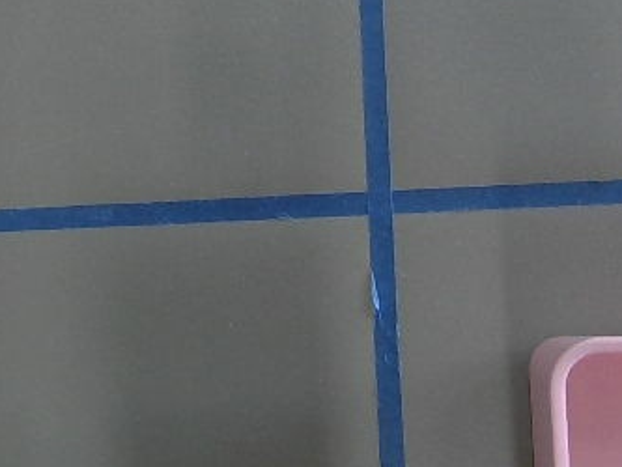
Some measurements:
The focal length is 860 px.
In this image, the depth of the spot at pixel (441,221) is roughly 0.362 m.
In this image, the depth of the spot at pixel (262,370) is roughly 0.368 m.
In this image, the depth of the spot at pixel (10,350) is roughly 0.378 m.
